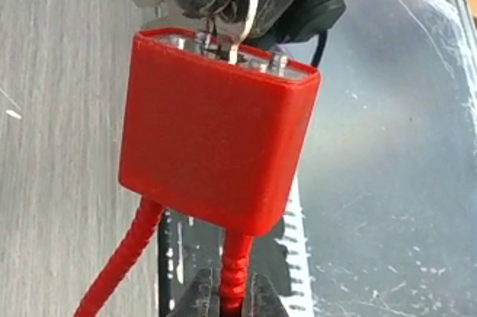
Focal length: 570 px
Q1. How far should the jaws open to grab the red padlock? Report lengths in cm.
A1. ~3.3 cm

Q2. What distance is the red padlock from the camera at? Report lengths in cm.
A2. ~10.0 cm

